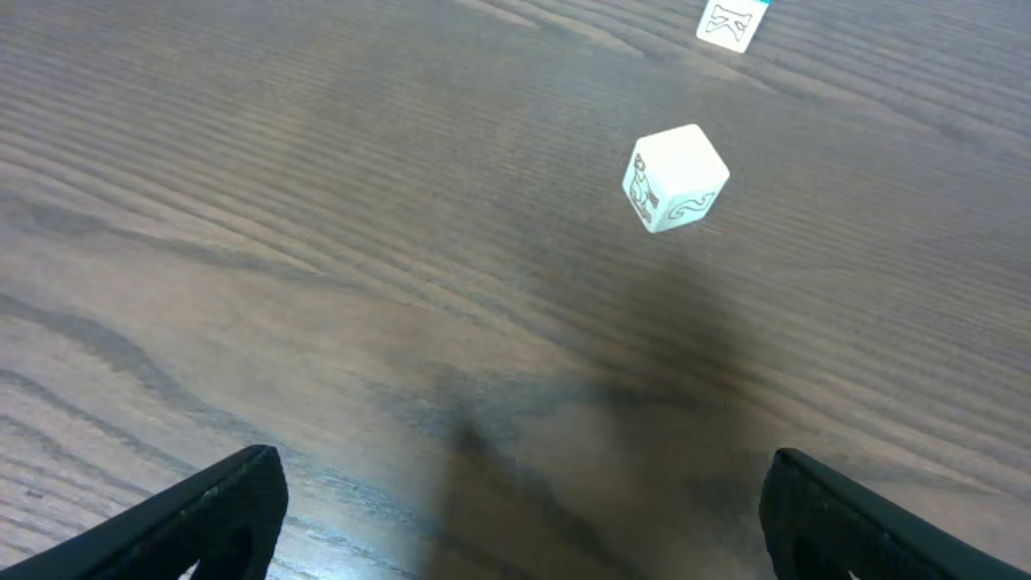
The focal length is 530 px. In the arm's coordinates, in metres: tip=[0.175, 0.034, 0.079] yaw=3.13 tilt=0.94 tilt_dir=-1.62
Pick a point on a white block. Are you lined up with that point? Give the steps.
White block: pixel (679, 174)
Where the gripper would land, going straight down: (500, 516)
Gap right in the image ~ 0.067 m
Gap up in the image ~ 0.124 m
Image right, in the arm's axes = (cos(yaw), sin(yaw)) = (cos(3.13), sin(3.13)) = (-1.000, 0.012)
Image up, in the arm's axes = (-sin(yaw), cos(yaw)) = (-0.012, -1.000)
Move = gap right * image right + gap up * image up = 0.067 * (-1.000, 0.012) + 0.124 * (-0.012, -1.000) = (-0.068, -0.123) m
New position = tip + move = (0.175, 0.034) + (-0.068, -0.123) = (0.107, -0.089) m
Length of the move = sqrt((-0.068)**2 + (-0.123)**2) = 0.141 m
Lined up (within 0.02 m)? 0.141 >= 0.02, so no
